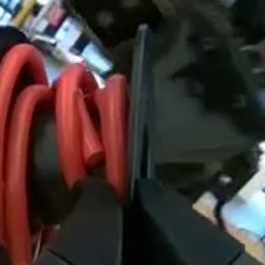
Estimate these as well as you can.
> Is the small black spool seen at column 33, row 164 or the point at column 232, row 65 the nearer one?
The small black spool seen at column 33, row 164.
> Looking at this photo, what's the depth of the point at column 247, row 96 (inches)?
8.1 inches.
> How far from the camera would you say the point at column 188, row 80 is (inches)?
8.4 inches.
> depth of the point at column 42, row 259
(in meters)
0.069 meters.
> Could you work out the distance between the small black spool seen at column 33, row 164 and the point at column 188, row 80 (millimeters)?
99 millimeters.
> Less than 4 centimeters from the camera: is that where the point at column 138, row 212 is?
No.
